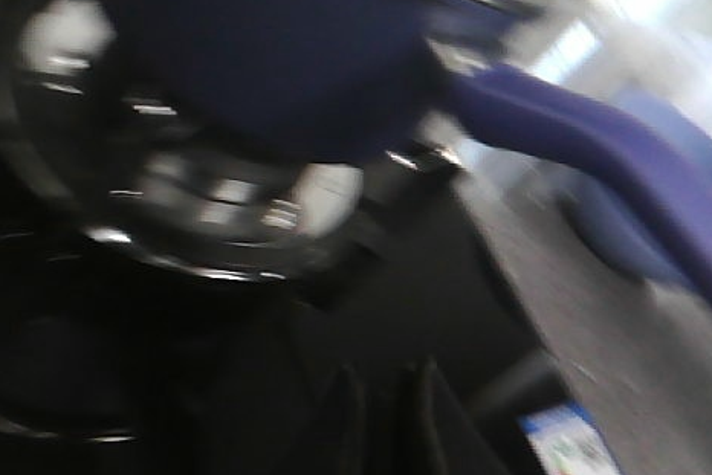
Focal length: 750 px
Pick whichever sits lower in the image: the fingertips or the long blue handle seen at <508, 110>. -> The fingertips are lower in the image.
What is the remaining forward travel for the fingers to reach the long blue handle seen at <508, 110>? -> Something like 118 mm.
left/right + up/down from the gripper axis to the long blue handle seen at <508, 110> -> It's 37 mm to the right and 21 mm up in the gripper's frame.
